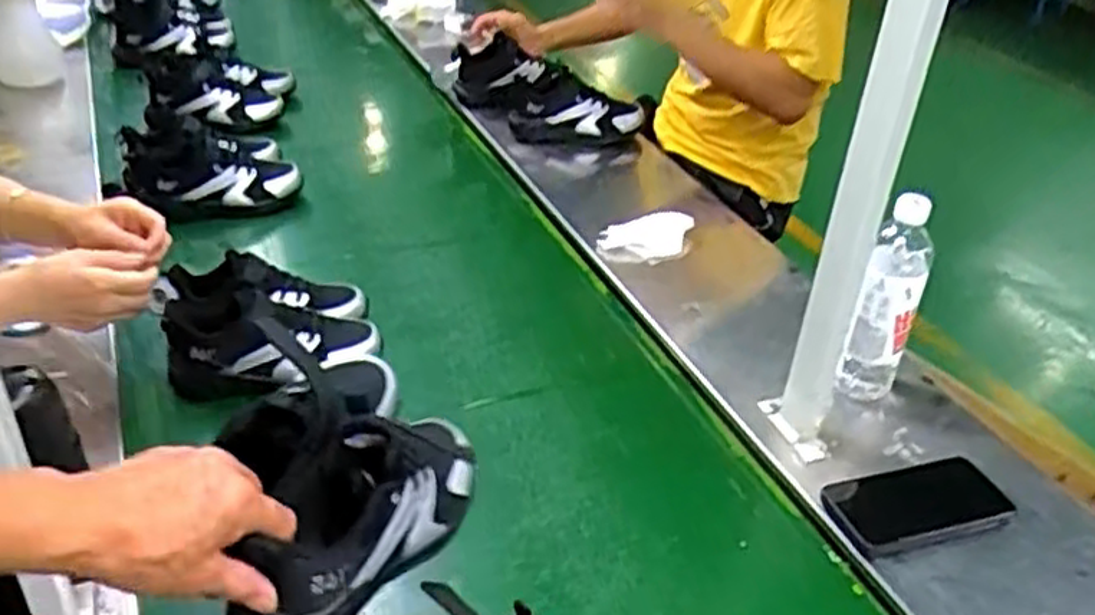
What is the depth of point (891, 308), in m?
0.866
